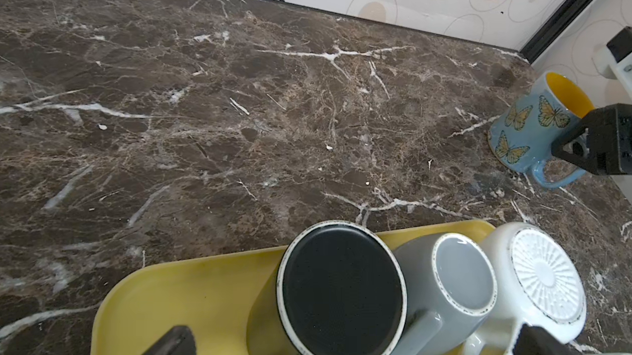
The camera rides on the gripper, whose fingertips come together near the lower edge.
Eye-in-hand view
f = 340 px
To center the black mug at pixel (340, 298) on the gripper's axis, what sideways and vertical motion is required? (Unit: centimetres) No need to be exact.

Left: 1cm; down: 6cm.

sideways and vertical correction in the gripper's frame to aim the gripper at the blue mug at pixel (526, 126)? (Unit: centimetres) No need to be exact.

Right: 23cm; down: 8cm.

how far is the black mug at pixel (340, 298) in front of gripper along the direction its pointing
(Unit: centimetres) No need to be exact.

7cm.

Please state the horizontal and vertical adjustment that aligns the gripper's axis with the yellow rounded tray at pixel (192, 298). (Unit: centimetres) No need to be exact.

Left: 12cm; down: 11cm.

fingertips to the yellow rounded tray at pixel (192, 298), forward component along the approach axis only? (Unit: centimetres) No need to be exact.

11cm.

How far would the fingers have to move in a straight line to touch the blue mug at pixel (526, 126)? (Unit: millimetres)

425mm.

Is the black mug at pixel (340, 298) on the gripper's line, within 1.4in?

No.

